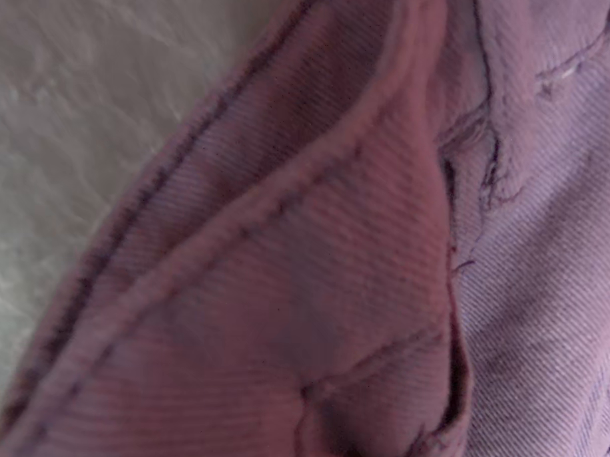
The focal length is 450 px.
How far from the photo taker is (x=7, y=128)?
0.298 ft

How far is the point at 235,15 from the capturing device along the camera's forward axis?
0.10 m

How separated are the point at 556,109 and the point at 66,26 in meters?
0.11

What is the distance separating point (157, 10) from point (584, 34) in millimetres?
99

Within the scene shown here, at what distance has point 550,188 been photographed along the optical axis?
0.11m

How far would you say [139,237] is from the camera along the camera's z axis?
0.320ft

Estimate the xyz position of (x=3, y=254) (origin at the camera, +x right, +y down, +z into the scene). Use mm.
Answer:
(-55, 5, 93)

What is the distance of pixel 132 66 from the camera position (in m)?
0.10

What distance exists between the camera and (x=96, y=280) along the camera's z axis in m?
0.10

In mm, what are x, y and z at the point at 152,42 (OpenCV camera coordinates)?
(-28, -32, 96)

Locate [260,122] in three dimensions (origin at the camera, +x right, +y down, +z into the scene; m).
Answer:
(-0.009, -0.020, 0.101)

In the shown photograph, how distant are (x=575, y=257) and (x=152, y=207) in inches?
4.16

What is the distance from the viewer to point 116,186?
0.10 m

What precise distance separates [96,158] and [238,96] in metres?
0.03

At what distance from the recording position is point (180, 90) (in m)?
0.10

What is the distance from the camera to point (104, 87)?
0.311 ft
